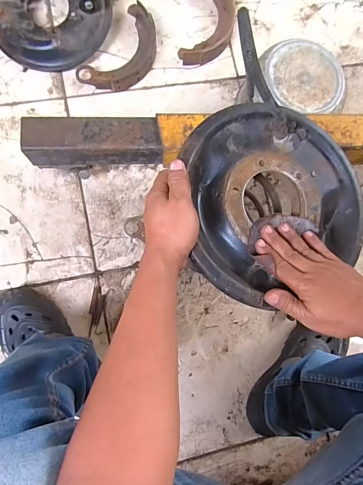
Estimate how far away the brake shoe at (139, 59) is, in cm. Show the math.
Edges: (143, 5), (79, 82)
Real size across the view ≈ 23.1 cm
Size in the image = √((143 − 79)² + (82 − 5)²) = 100 px
Focal length ≈ 330 px
Distance = focal length × real size / size in the image = 330 × 23.1 / 100 = 76.2 cm
